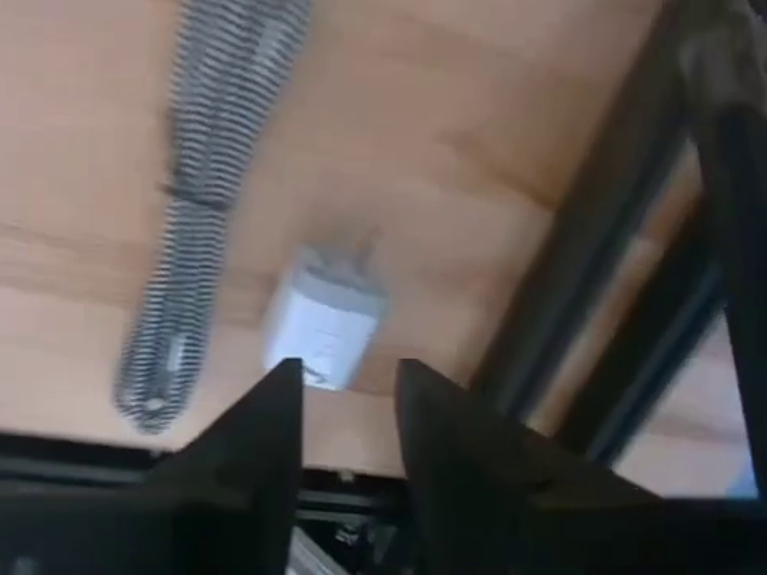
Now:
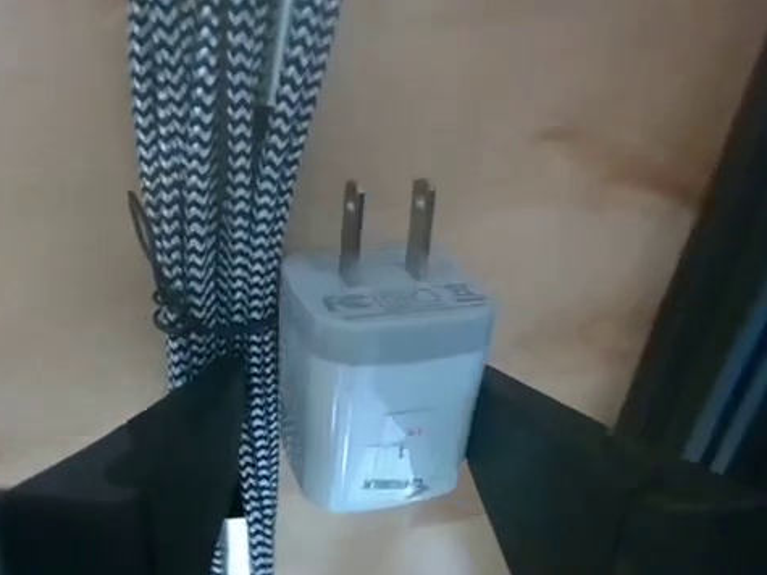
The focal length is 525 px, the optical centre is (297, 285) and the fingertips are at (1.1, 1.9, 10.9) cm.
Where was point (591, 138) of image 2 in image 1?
[478, 144]
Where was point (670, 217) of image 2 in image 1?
[533, 215]
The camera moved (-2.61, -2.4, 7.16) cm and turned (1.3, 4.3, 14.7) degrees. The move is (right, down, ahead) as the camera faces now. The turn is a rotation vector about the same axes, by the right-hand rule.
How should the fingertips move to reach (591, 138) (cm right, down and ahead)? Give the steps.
In image 1: (478, 144)
Lens distortion: small
With the camera's turn undone = (478, 144) rotated by (-1.3, -4.3, -14.7) degrees = (396, 124)
Parallax in x = 396 - 591 = -195 px
Pixels from centre = 396 - 297 = 99 px
Depth = (focal length * move right - pixels from centre * move ahead) / parallax = (525 * (-2.61) - 99 * 7.16) / (-195) = (-1370.25 - 708.84) / (-195) = -2079.09 / (-195) = 10.7 cm
Right of the camera = (x - centre x) * depth / focal length = (591 - 297) * 10.7 / 525 = 6.0 cm
Down from the camera = (y - centre y) * depth / focal length = (138 - 285) * 10.7 / 525 = -3.0 cm
Offset = (right, down, depth) - fingertips = (6.0, -3.0, 10.7) - (1.1, 1.9, 10.9) = (4.9, -4.9, -0.2) cm
Between the fingers? no
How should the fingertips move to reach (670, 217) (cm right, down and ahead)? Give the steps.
In image 1: (533, 215)
Lens distortion: small
With the camera's turn undone = (533, 215) rotated by (-1.3, -4.3, -14.7) degrees = (464, 178)
Parallax in x = 464 - 670 = -206 px
Pixels from centre = 464 - 297 = 167 px
Depth = (focal length * move right - pixels from centre * move ahead) / parallax = (525 * (-2.61) - 167 * 7.16) / (-206) = (-1370.25 - 1195.72) / (-206) = -2565.97 / (-206) = 12.5 cm
Right of the camera = (x - centre x) * depth / focal length = (670 - 297) * 12.5 / 525 = 8.9 cm
Down from the camera = (y - centre y) * depth / focal length = (217 - 285) * 12.5 / 525 = -1.6 cm
Offset = (right, down, depth) - fingertips = (8.9, -1.6, 12.5) - (1.1, 1.9, 10.9) = (7.8, -3.5, 1.6) cm
Between the fingers? no
